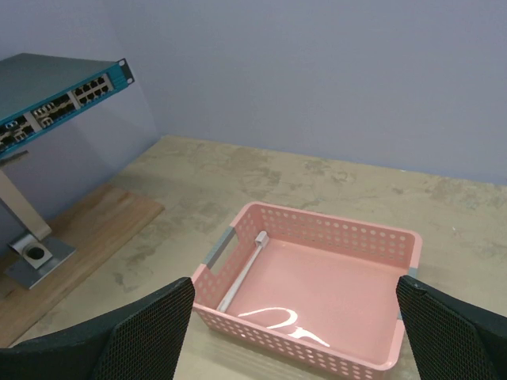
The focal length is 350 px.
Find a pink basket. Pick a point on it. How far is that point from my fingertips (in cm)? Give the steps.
Where the fingertips would meet: pixel (295, 279), depth ≈ 14.6 cm
Pink basket: pixel (355, 237), depth ≈ 54.8 cm
Ahead = object depth - fingertip depth = 54.8 - 14.6 = 40.2 cm
Right of the fingertips ≈ 8.9 cm
Down from the fingertips ≈ 3.3 cm
Total distance = √(ahead² + right² + down²) = √(40.2² + 8.9² + 3.3²) = 41.3 cm
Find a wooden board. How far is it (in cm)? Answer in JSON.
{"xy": [97, 226], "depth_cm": 72.7}
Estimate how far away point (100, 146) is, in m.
0.868
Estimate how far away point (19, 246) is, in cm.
61.6
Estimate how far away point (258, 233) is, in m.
0.622
